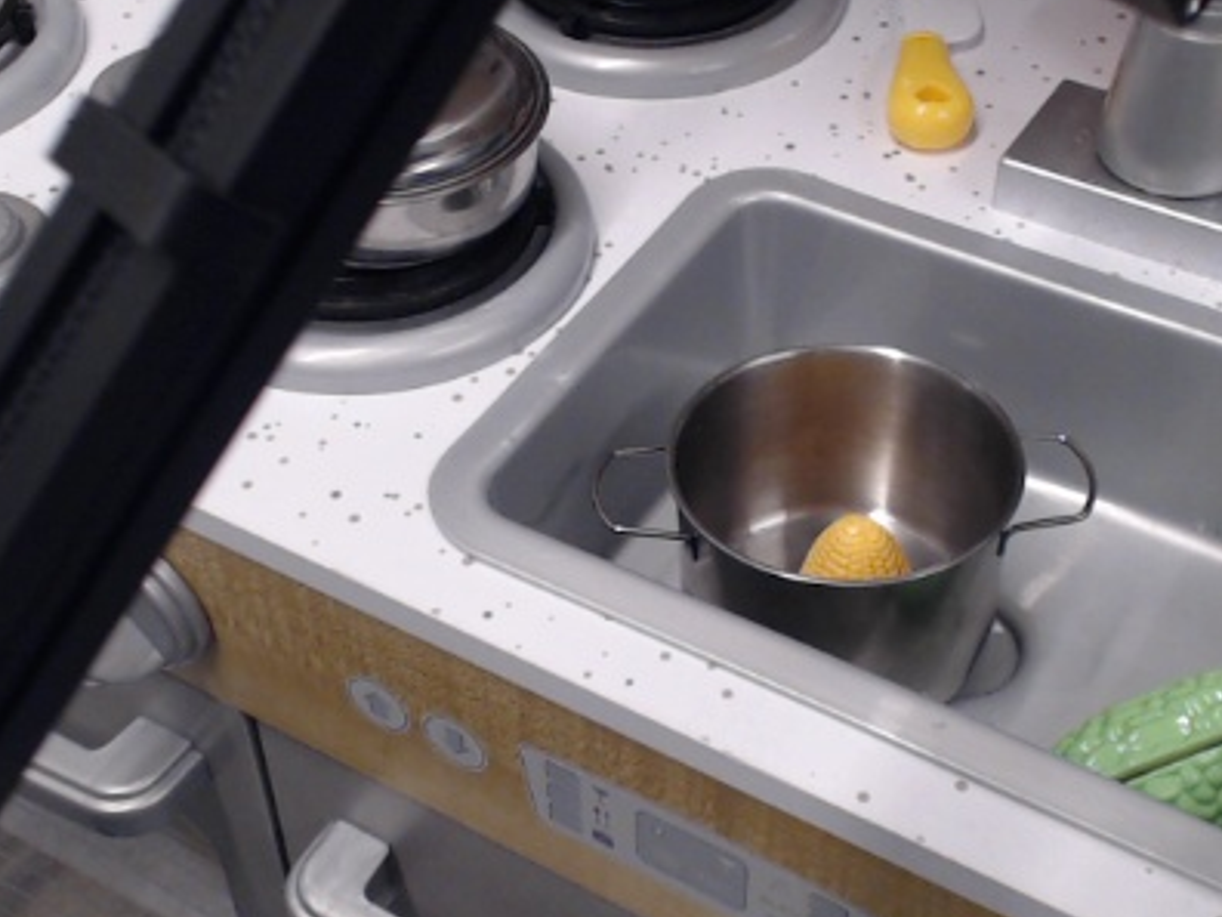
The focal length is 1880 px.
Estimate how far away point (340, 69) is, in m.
0.177
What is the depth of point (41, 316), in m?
0.181
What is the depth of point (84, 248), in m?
0.181
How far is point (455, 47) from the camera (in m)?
0.185
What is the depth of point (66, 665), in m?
0.192
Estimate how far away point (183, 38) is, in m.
0.180
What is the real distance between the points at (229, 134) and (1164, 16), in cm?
10.2
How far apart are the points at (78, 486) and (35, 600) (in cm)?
1.3
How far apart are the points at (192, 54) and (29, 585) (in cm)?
5.4
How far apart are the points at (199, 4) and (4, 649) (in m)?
0.066
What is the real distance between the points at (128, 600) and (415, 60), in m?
0.062
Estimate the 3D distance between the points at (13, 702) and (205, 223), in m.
0.053
